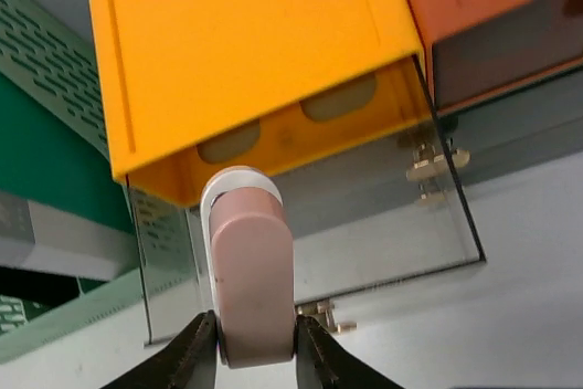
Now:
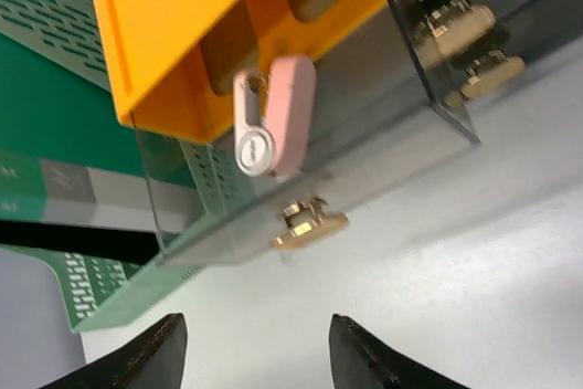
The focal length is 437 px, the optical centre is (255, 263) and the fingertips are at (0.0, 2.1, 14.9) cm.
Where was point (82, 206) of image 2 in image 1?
[19, 245]
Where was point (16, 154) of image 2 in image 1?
out of view
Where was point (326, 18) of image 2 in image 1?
[336, 123]
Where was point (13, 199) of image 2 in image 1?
out of view
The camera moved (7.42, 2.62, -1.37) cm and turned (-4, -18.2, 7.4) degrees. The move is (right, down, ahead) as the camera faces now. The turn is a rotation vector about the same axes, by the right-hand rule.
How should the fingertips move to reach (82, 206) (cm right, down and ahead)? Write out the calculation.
Match in image 1: (19, 245)
Lens distortion: small
Corrected for the turn = (19, 245) rotated by (4, 18.2, -7.4) degrees = (174, 237)
Parallax in x = 174 − 82 = 92 px
Pixels from centre = 174 − 255 = -81 px
Depth = (focal length × move right − pixels from centre × move ahead) ÷ parallax = (437 × 7.42 − (-81) × (-1.37)) ÷ 92 = (3242.54 − 110.97) ÷ 92 = 3131.57 ÷ 92 = 34.0 cm
Right of the camera ≈ -13.6 cm
Down from the camera ≈ -4.5 cm
Offset = (right, down, depth) − fingertips = (-13.6, -4.5, 34.0) − (0.0, 2.1, 14.9) = (-13.6, -6.6, 19.1) cm
Is that point where the fingertips would close? no
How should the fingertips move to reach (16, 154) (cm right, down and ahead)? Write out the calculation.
Match in image 1: out of view, so can't triangulate
Depth ≈ 31.7 cm
Right of the camera ≈ -17.6 cm
Down from the camera ≈ -8.0 cm
Offset = (right, down, depth) − fingertips = (-17.6, -8.0, 31.7) − (0.0, 2.1, 14.9) = (-17.6, -10.1, 16.8) cm
Is that point where the fingertips would close? no
